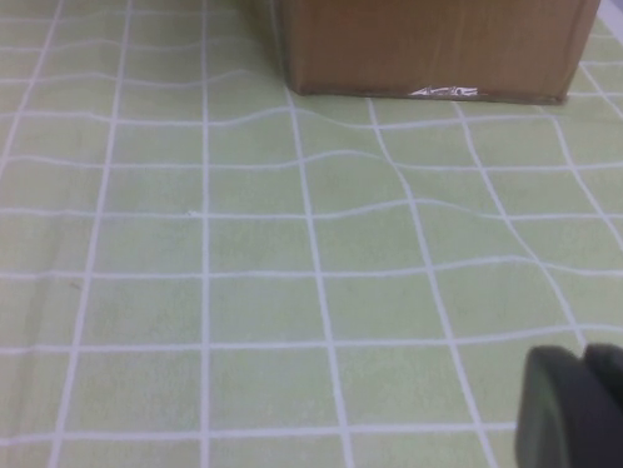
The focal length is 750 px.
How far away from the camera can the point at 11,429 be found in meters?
0.250

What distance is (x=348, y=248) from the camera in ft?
1.093

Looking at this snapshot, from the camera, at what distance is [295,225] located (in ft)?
1.126

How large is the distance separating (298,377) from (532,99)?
24.8 centimetres

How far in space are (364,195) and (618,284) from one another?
11.8cm

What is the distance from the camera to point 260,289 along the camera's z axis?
309 mm

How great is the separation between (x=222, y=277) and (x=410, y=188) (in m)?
0.110

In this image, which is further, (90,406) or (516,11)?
(516,11)

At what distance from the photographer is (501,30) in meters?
0.415

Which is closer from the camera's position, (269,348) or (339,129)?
(269,348)

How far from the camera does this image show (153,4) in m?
0.506

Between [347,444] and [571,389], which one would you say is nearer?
[571,389]

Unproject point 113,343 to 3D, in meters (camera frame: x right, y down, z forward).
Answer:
(-0.075, 0.041, 0.282)

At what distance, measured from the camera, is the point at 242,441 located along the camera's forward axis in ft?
0.830

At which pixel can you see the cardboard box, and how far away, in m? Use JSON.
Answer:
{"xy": [442, 91], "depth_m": 0.436}

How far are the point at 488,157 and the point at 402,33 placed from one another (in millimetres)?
82

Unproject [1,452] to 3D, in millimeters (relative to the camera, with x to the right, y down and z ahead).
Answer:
(-101, 71, 243)

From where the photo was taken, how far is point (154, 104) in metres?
0.413
